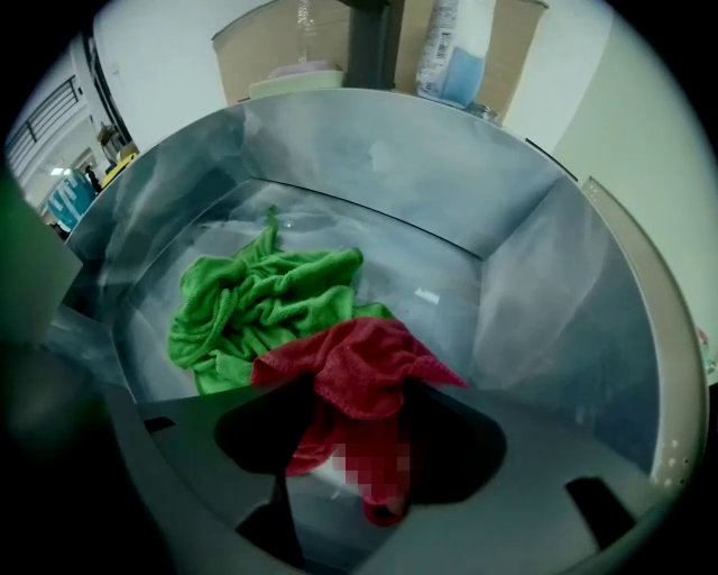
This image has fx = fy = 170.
The distance between the lens and the surface at [395, 359] is 9.1cm.
The distance between the lens and the surface at [442, 225] is 17.2cm.
The distance between the lens and the surface at [473, 203] is 13.4cm.
The distance between the lens and the surface at [318, 412] is 8.3cm.
The distance between the lens and the surface at [482, 300] is 15.2cm.
The distance between the lens and the surface at [347, 172] is 17.1cm.
